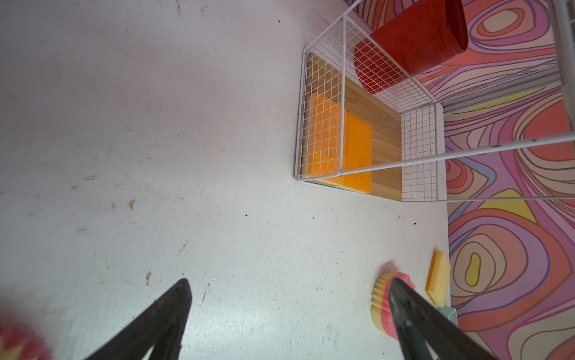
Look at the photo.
The range from the camera to the orange sponge at (316, 156) is 10.8 inches.
The lateral move that lines the hand up with the orange sponge at (316, 156) is 1.6 inches right.
